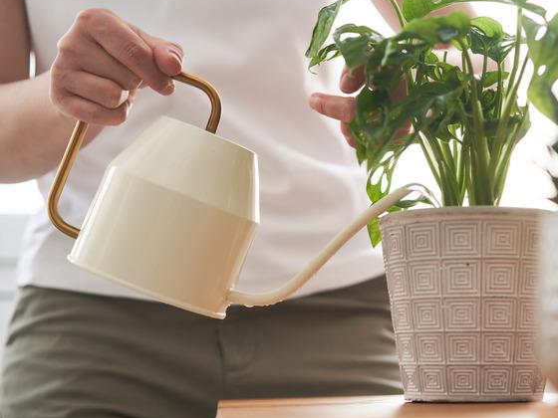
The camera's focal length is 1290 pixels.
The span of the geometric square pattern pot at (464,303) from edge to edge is 0.153 m.
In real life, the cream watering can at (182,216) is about 0.273 m long.
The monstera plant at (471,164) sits 1.057 m from the camera.
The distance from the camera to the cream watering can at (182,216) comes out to 0.948 m.
